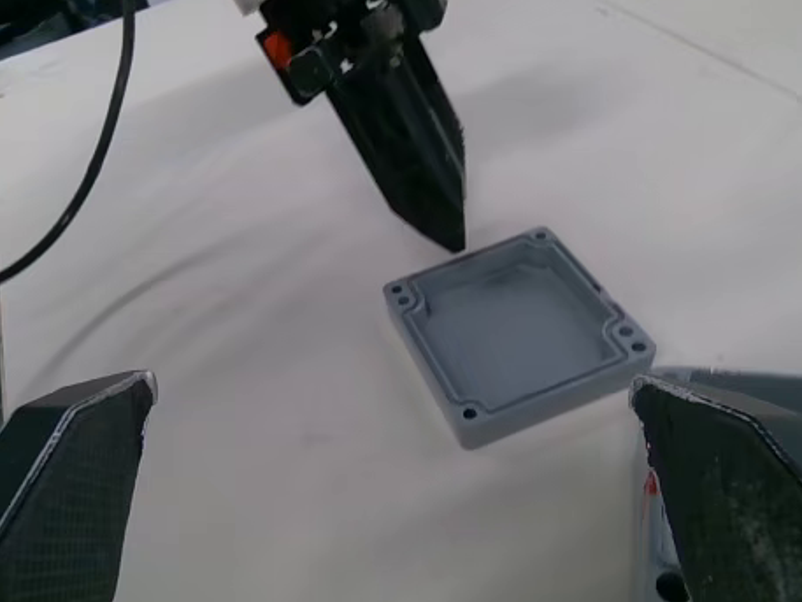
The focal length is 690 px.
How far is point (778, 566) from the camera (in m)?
0.070
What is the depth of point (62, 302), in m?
0.341
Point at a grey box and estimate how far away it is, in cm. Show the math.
Pixel: (516, 339)
Edge pixels: (421, 370), (608, 294)
Apparent size = √((608 − 421)² + (370 − 294)²) = 202 px
Physical size ≈ 7.3 cm
Depth = focal length × physical size / apparent size = 690 × 7.3 / 202 = 24.9 cm
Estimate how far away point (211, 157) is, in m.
0.397
